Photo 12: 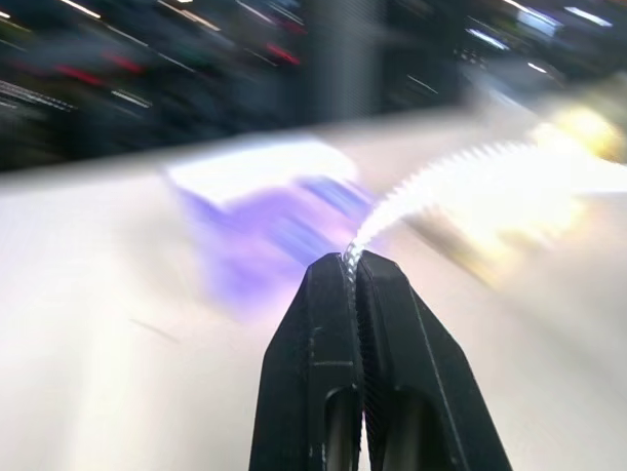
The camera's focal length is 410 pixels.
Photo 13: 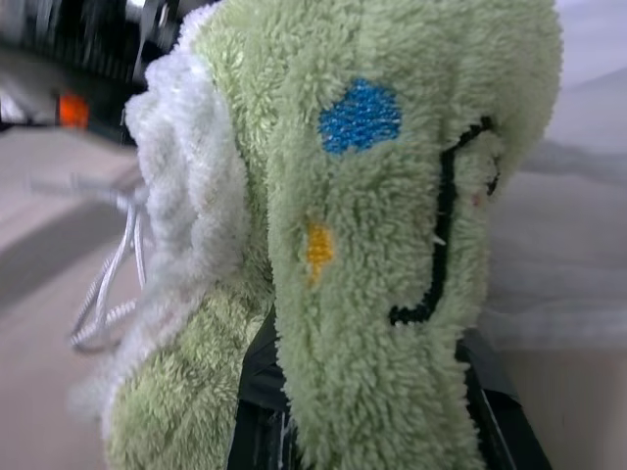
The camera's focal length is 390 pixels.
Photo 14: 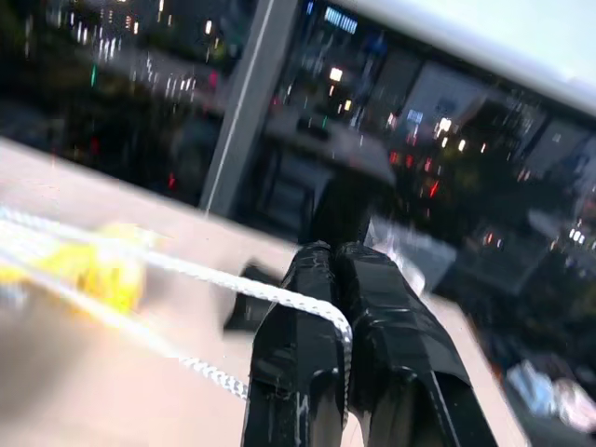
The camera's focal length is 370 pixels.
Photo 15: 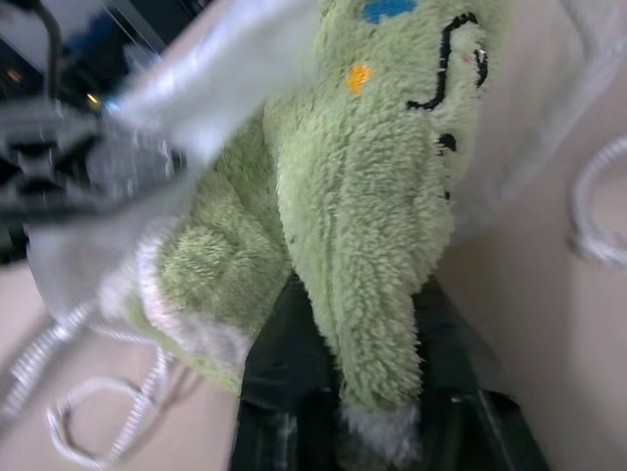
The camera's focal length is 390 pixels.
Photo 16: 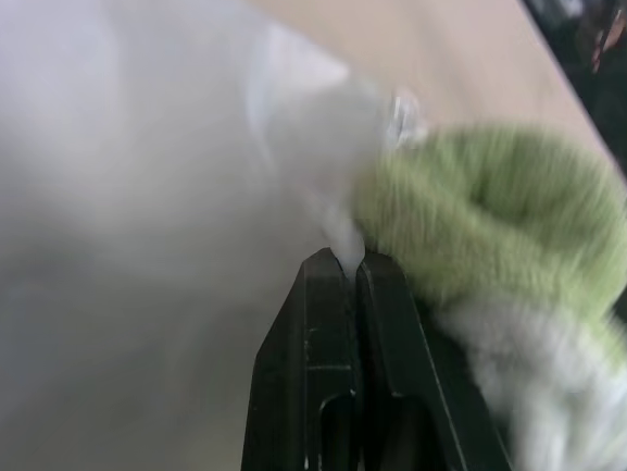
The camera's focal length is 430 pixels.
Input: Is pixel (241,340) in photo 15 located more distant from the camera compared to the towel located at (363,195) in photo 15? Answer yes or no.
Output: Yes.
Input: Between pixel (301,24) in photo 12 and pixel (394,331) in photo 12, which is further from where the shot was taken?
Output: Pixel (301,24) in photo 12.
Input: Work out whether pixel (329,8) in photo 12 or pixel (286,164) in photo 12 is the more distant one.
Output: Pixel (329,8) in photo 12.
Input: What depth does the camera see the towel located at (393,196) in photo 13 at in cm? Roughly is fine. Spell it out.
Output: Six centimetres.
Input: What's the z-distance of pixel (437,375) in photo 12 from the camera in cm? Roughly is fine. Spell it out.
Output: Six centimetres.
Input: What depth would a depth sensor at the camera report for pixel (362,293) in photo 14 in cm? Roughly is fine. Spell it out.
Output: Six centimetres.
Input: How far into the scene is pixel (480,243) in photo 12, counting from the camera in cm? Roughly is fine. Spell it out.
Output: Thirty-one centimetres.
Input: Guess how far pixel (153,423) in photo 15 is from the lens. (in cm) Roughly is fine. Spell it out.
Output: Fourteen centimetres.
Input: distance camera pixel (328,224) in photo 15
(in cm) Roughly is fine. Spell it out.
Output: Six centimetres.
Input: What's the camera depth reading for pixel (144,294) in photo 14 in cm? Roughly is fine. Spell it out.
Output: Forty-one centimetres.
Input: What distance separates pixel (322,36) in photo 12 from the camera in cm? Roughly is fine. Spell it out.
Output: Eighty-two centimetres.
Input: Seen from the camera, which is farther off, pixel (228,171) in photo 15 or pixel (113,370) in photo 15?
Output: Pixel (113,370) in photo 15.
